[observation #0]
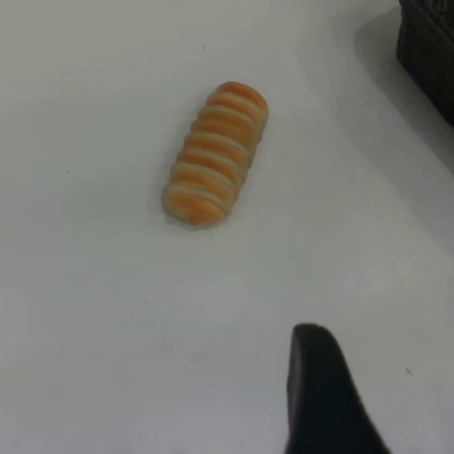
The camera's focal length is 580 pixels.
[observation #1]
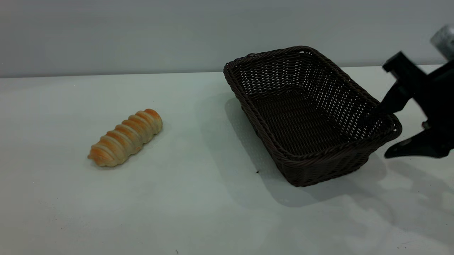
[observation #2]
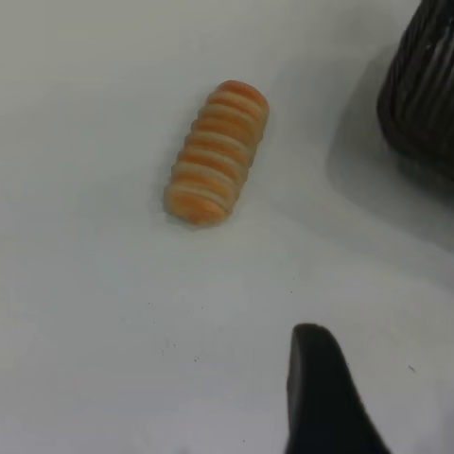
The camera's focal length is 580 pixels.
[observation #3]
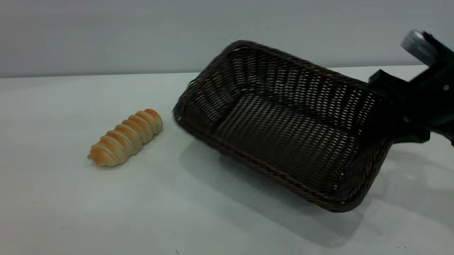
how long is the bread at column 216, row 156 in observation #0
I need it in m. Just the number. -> 0.141
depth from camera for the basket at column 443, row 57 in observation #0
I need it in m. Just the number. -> 0.531
